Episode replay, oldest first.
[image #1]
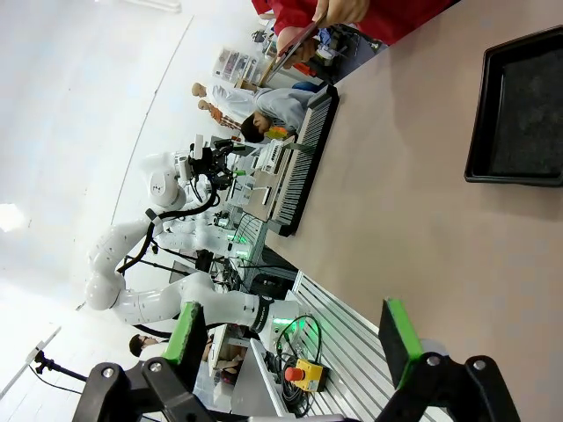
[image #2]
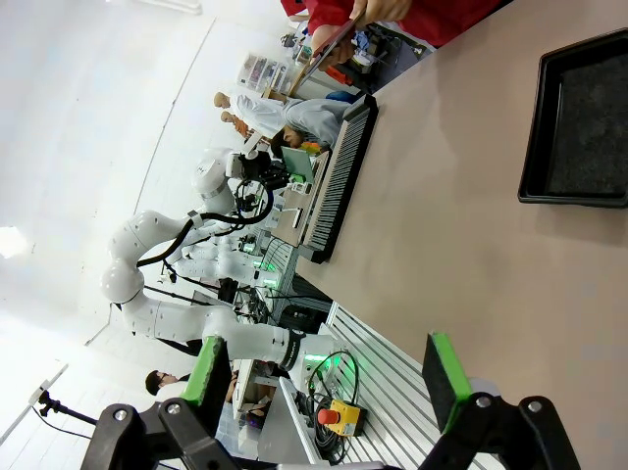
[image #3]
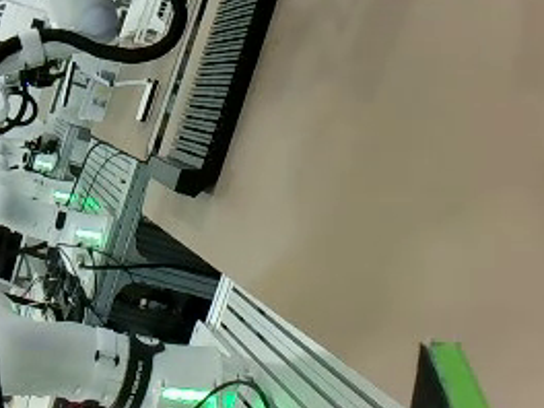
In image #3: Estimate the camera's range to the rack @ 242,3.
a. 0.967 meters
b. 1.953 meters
a. 0.967 meters
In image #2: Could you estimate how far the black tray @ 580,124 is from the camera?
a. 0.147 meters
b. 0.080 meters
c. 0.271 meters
c. 0.271 meters
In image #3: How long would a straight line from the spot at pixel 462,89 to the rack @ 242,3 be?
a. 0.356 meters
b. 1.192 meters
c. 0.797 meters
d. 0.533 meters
d. 0.533 meters
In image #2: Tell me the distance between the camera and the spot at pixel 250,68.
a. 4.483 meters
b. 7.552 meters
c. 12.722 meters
a. 4.483 meters
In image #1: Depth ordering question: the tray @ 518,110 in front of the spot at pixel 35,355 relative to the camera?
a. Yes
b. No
a. Yes
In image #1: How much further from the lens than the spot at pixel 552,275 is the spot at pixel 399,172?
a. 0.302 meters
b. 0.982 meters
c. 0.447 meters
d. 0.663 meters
a. 0.302 meters
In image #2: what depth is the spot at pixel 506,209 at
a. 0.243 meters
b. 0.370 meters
b. 0.370 meters
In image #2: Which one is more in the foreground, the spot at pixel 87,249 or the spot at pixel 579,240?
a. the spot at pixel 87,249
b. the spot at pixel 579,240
b. the spot at pixel 579,240
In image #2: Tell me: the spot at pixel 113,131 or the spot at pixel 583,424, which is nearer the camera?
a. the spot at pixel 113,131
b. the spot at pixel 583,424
b. the spot at pixel 583,424
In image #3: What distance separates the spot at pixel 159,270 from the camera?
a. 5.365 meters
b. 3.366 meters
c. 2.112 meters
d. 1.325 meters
c. 2.112 meters
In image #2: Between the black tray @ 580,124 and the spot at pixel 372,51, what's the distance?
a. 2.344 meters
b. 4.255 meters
b. 4.255 meters
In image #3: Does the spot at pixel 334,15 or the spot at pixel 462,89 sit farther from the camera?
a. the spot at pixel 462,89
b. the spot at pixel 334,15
b. the spot at pixel 334,15
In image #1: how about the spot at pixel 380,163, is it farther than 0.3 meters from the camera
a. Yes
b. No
a. Yes
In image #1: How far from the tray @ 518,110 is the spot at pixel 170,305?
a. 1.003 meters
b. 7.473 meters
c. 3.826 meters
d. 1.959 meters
a. 1.003 meters
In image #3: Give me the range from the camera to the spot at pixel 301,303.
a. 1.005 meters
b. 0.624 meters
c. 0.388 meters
b. 0.624 meters
